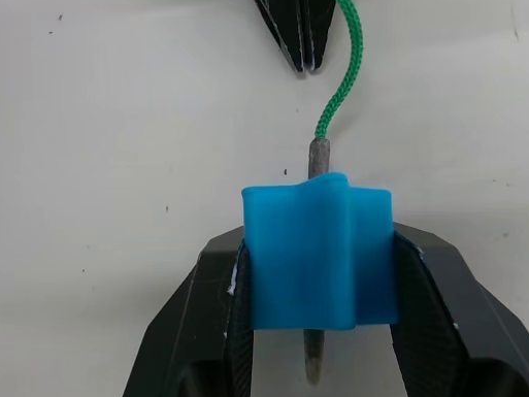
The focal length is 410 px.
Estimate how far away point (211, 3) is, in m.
0.118
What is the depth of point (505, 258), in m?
0.100
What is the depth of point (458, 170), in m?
0.105
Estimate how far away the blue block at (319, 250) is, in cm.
7.9
